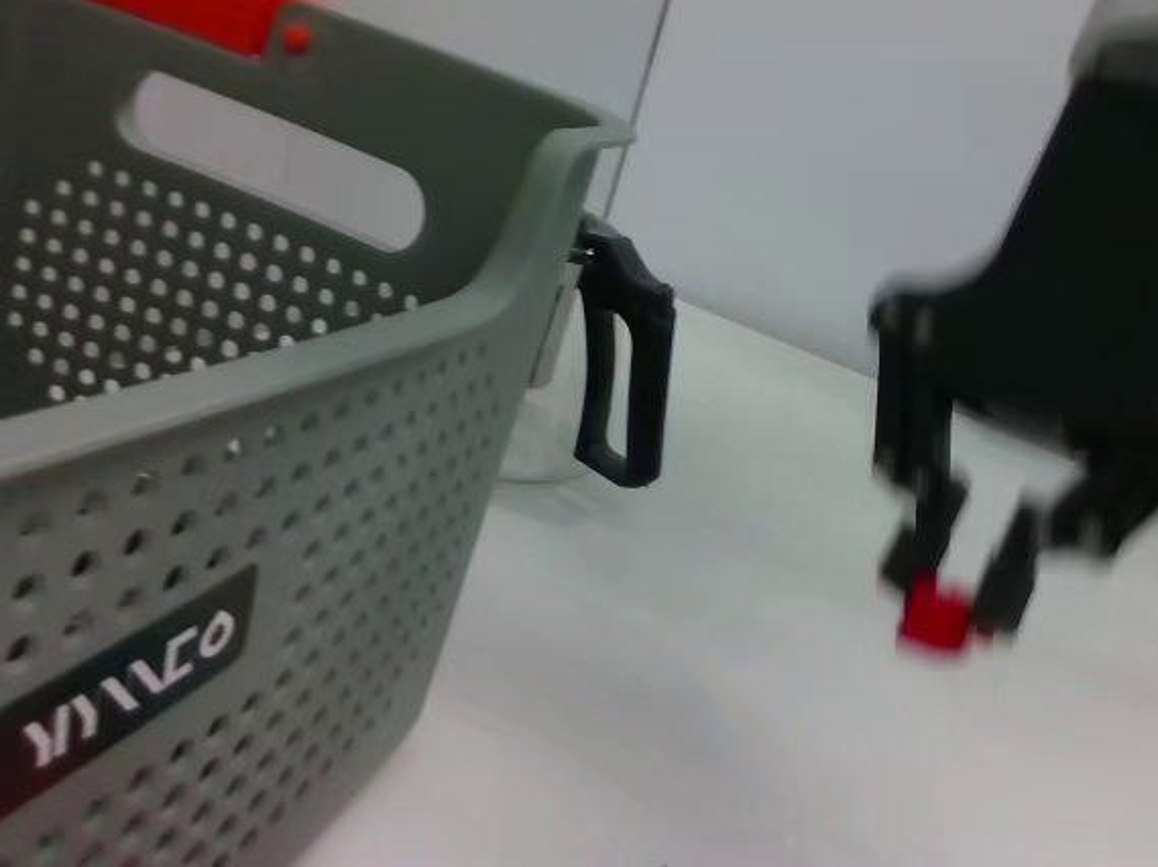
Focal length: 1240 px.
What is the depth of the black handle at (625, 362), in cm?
54.0
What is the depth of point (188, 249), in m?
0.401
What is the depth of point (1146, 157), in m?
0.328
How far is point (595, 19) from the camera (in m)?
0.828
